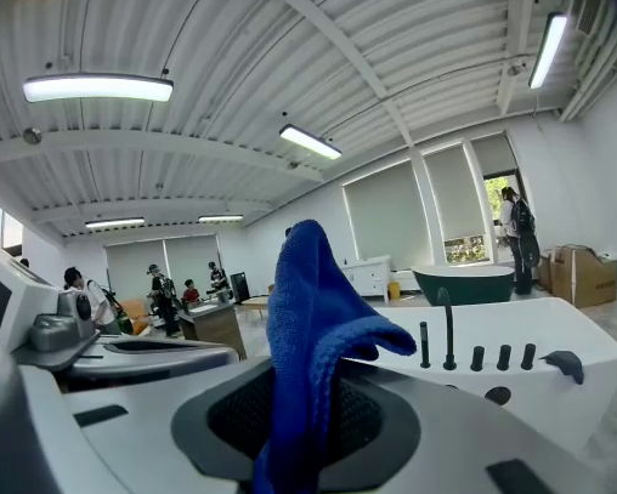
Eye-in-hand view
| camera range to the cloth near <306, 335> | 0.3 feet |
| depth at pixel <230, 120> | 6.4 feet |
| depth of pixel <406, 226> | 11.1 feet |
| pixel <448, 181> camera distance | 9.3 feet |
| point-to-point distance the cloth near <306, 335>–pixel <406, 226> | 12.6 feet |
